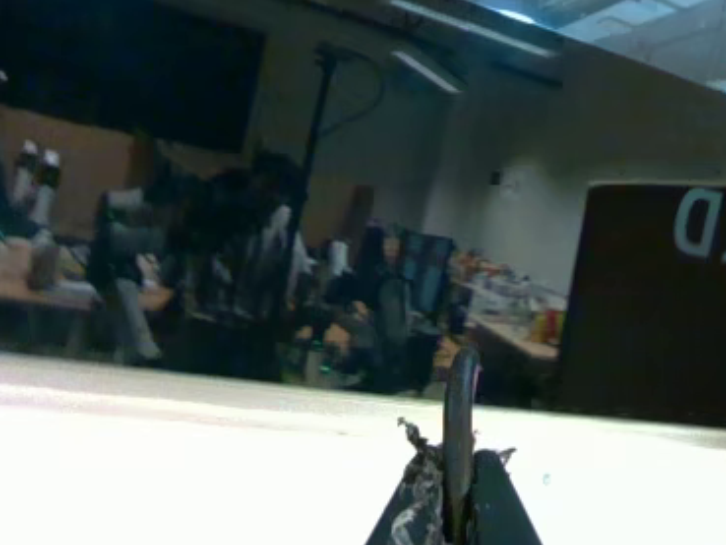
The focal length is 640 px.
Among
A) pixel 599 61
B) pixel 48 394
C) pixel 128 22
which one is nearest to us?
pixel 48 394

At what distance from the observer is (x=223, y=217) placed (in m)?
0.663

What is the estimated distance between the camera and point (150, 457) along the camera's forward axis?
2.007 ft

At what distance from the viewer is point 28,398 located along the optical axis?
587 millimetres

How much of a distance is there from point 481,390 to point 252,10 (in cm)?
47.0

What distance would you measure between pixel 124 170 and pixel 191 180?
5.9 cm

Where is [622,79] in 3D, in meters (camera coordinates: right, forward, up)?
(0.310, 0.722, 0.232)

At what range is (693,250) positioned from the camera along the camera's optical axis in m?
0.762

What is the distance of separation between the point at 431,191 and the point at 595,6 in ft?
0.971

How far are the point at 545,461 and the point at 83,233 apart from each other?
1.726ft

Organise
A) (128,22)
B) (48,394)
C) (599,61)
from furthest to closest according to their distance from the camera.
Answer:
1. (599,61)
2. (128,22)
3. (48,394)

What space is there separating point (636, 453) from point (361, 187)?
0.445 meters

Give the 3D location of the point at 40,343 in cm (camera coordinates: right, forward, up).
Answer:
(-29.4, 64.9, -6.5)

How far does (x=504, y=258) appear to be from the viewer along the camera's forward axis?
71.8 cm

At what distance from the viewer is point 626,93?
724 mm

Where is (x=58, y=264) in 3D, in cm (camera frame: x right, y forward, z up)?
(-27.8, 64.5, 0.8)

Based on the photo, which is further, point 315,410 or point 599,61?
point 599,61

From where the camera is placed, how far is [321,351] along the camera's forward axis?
69.2cm

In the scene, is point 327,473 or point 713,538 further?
point 713,538

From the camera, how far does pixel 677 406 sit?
0.781m

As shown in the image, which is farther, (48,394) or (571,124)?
(571,124)

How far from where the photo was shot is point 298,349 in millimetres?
687

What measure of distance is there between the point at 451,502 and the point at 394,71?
0.647 meters
